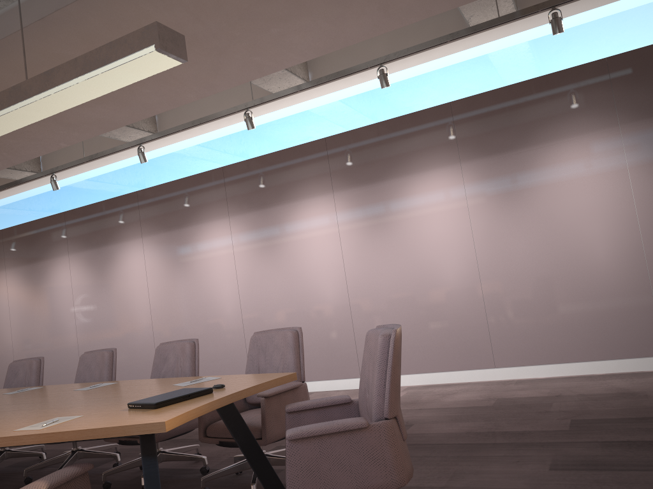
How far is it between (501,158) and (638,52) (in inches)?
61.8

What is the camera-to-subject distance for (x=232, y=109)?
5.94 metres

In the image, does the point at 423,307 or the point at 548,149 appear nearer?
the point at 548,149

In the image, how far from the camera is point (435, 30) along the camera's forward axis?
20.7ft

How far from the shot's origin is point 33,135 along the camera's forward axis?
5556 millimetres

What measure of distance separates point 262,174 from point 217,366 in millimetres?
2629

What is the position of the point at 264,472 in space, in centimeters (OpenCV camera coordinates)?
(-32, 118, 294)

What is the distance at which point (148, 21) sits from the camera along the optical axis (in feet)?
12.3

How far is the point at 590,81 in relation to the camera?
5.59 meters

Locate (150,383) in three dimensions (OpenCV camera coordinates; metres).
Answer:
(-1.09, 0.86, 3.50)

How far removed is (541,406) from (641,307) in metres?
1.64

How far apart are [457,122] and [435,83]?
0.74 m

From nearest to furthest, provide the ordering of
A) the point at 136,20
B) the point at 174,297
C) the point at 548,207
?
the point at 136,20
the point at 548,207
the point at 174,297

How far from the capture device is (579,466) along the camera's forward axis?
3122 millimetres

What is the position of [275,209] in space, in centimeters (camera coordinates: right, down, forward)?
(-65, -44, 719)

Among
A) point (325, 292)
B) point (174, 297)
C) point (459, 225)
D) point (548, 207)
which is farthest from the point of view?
point (174, 297)

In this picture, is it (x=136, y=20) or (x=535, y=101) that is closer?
(x=136, y=20)

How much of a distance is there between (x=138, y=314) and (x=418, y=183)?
178 inches

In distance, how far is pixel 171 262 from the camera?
793 centimetres

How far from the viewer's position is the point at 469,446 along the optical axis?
149 inches

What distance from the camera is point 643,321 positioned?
535 centimetres

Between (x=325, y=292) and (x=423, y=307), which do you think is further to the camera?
(x=325, y=292)

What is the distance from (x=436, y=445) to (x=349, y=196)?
347 cm
